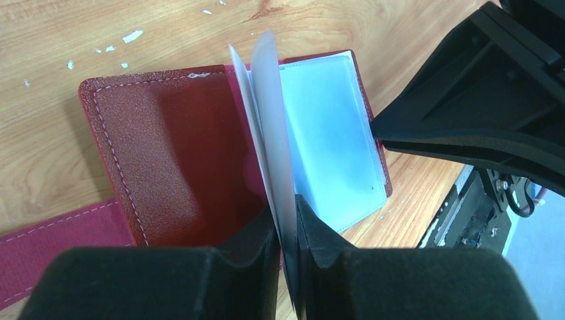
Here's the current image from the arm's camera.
The direct distance between the pale bluish pocket page at (330, 141) and the dark red card holder at (173, 153) works out to 83 mm.
The direct distance between the point at (298, 201) and the point at (548, 290) works out to 486 mm.
In the comparison between the pale bluish pocket page at (330, 141) and the point at (379, 153), the closer to the camera is the pale bluish pocket page at (330, 141).
In this image, the depth of the dark red card holder at (173, 153) is roughly 114 mm.
